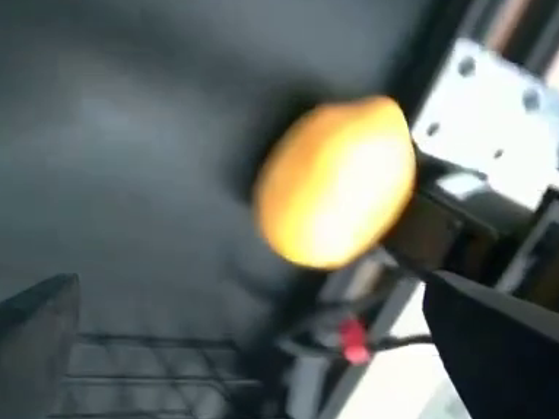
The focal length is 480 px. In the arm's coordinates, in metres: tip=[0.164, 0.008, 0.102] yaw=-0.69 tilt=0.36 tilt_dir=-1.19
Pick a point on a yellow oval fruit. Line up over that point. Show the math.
Yellow oval fruit: at (333, 186)
Where the gripper would land: (164, 134)
Error right in the picture: about 0.057 m
Error up in the picture: about -0.013 m
Picture right, in the arm's axes = (cos(yaw), sin(yaw)) = (cos(-0.69), sin(-0.69)) = (0.771, -0.637)
Picture up, in the arm's axes = (-sin(yaw), cos(yaw)) = (0.637, 0.771)
Move = error right * picture right + error up * picture up = 0.057 * (0.771, -0.637) + (-0.013) * (0.637, 0.771) = (0.036, -0.046) m
New position = tip + move = (0.164, 0.008) + (0.036, -0.046) = (0.200, -0.038) m
Distance to move = sqrt(0.036^2 + (-0.046)^2) = 0.058 m
Lined up to begin with (within 0.02 m)? 0.058 >= 0.02, so no
